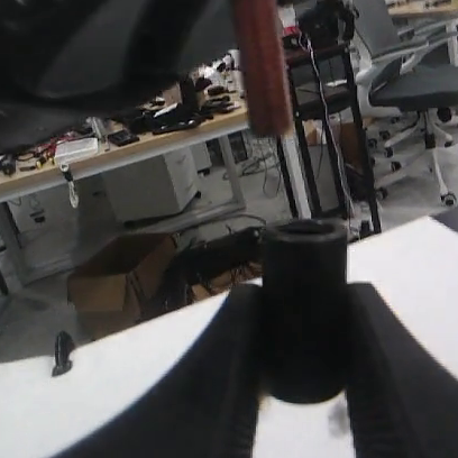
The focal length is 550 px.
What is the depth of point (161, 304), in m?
2.038
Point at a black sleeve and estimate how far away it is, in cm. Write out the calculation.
Position in the image: (302, 310)
Edge pixels: (304, 219), (304, 403)
Apparent size = 403 − 219 = 184 px
Real size ≈ 3.6 cm
Depth = focal length × real size / apparent size = 550 × 3.6 / 184 = 10.8 cm
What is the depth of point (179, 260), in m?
2.220
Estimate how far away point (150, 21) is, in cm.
12.3
